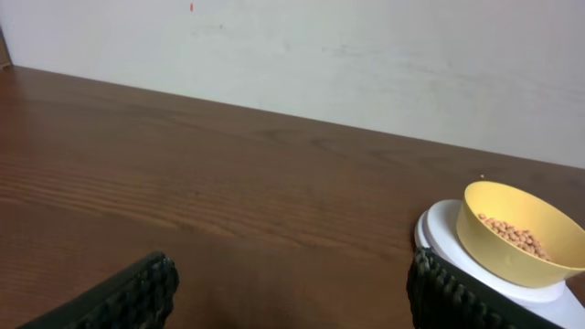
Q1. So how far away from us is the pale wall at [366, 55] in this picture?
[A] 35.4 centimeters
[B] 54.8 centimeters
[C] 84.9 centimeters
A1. B

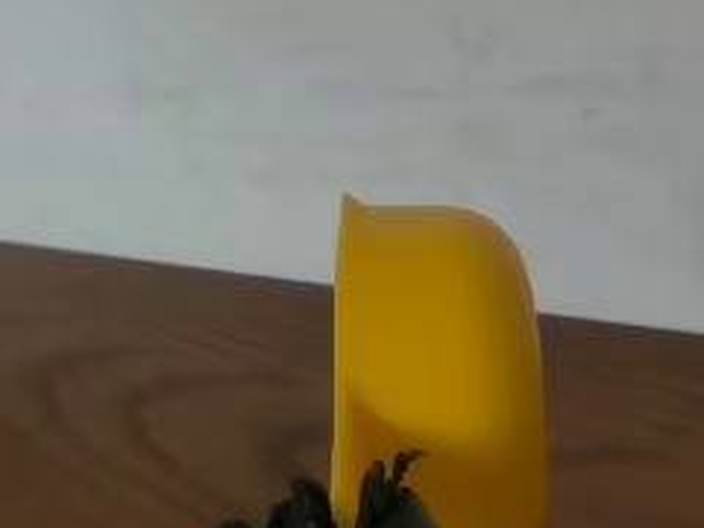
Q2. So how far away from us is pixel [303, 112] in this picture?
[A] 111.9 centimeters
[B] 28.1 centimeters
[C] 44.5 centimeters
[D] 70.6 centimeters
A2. C

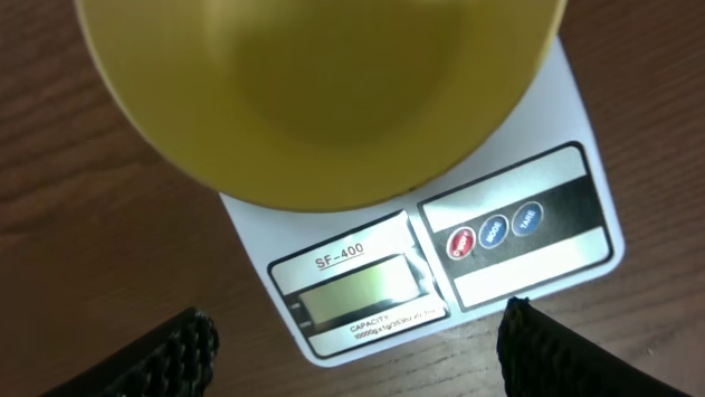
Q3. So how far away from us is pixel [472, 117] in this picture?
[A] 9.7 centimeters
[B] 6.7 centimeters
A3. A

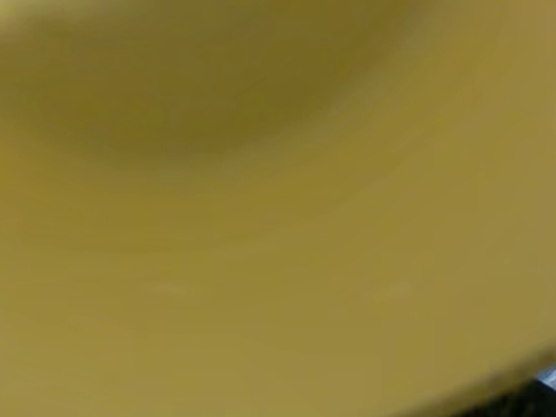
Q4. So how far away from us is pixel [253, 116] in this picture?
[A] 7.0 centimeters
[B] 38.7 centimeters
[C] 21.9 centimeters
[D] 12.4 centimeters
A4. A

